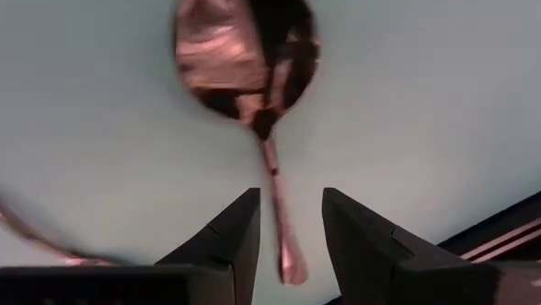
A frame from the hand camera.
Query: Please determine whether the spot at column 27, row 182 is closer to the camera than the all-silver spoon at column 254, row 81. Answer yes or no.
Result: no
